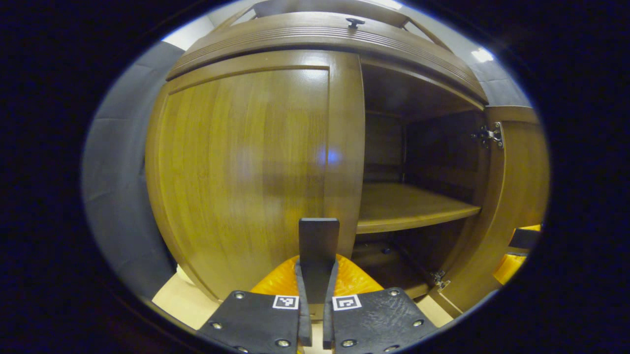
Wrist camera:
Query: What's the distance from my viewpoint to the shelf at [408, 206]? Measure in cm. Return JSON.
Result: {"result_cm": 24.4}
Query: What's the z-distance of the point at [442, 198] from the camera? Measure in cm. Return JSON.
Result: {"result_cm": 28.1}
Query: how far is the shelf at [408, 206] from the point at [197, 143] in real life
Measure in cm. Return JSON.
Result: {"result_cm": 33.5}
